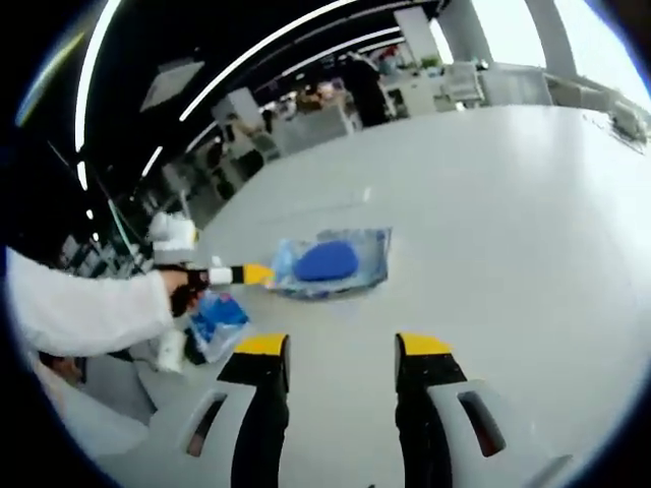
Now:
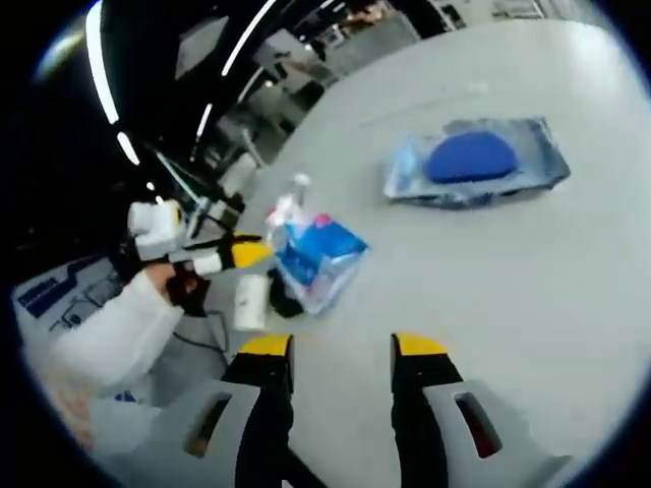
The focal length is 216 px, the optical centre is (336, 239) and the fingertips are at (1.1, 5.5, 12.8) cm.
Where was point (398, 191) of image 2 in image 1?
[273, 283]
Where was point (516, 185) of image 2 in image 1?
[347, 285]
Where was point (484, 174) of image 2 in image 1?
[331, 275]
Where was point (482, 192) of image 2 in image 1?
[323, 290]
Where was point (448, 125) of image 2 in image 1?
[320, 234]
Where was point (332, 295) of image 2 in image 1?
[223, 351]
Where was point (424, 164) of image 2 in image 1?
[295, 264]
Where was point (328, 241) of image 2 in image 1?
[225, 313]
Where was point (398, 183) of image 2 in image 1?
[274, 277]
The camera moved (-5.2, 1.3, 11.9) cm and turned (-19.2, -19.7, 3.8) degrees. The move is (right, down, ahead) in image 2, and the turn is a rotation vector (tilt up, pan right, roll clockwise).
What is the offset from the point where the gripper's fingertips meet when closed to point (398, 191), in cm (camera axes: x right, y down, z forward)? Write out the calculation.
Match in image 1: (273, 283)
Lens distortion: too large to triangulate
Depth by eye ≈ 24.2 cm
Right of the camera ≈ 7.2 cm
Down from the camera ≈ -5.6 cm
From the fingertips = (right, down, depth) - fingertips = (7.2, -5.6, 24.2) - (1.1, 5.5, 12.8) = (6.1, -11.1, 11.4) cm
Between the fingers? no
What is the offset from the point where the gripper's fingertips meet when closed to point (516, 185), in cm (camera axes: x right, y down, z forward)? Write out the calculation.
Match in image 1: (347, 285)
Lens distortion: too large to triangulate
Depth by eye ≈ 13.9 cm
Right of the camera ≈ 16.1 cm
Down from the camera ≈ -4.8 cm
From the fingertips = (right, down, depth) - fingertips = (16.1, -4.8, 13.9) - (1.1, 5.5, 12.8) = (15.0, -10.3, 1.1) cm
Between the fingers? no
